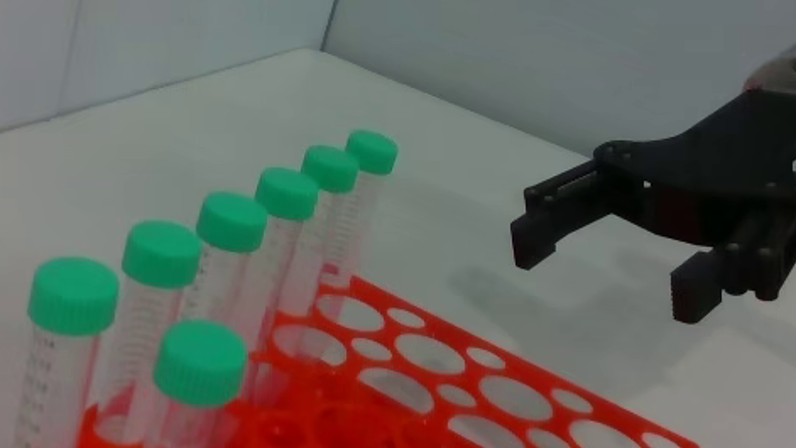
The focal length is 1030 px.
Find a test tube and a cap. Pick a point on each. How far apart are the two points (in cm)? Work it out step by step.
Test tube: pixel (203, 355), depth ≈ 23.4 cm
Cap: pixel (75, 288), depth ≈ 24.3 cm
Offset in the image plane ≈ 3.4 cm
Depth offset = 24.3 − 23.4 = 0.9 cm
Total distance = √(offset in the image plane² + depth offset²) = √(3.4² + 0.9²) = 3.5 cm
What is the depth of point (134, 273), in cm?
27.7
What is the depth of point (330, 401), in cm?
35.6
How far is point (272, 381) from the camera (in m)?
0.36
